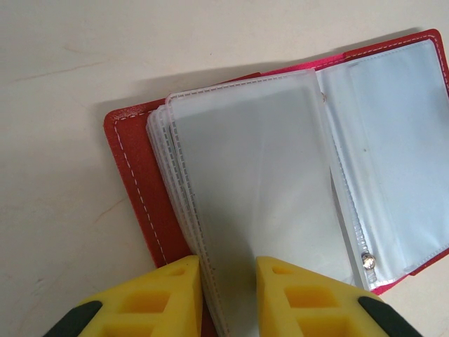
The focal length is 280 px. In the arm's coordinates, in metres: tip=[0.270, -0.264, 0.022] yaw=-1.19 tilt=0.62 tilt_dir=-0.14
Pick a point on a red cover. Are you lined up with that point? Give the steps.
Red cover: pixel (133, 182)
Going straight down, the gripper lands at: (229, 270)
Gap right in the image ≈ -0.031 m
Gap up in the image ≈ 0.030 m
Image right, in the arm's axes = (cos(yaw), sin(yaw)) = (cos(-1.19), sin(-1.19)) = (0.372, -0.928)
Image up, in the arm's axes = (-sin(yaw), cos(yaw)) = (0.928, 0.372)
Move = gap right × image right + gap up × image up = -0.031 × (0.372, -0.928) + 0.030 × (0.928, 0.372) = (0.016, 0.040) m
New position = tip + move = (0.270, -0.264) + (0.016, 0.040) = (0.286, -0.224) m
Length of the move = √(0.016² + 0.040²) = 0.043 m
Lined up (within 0.02 m)? 0.043 ≥ 0.02, so no
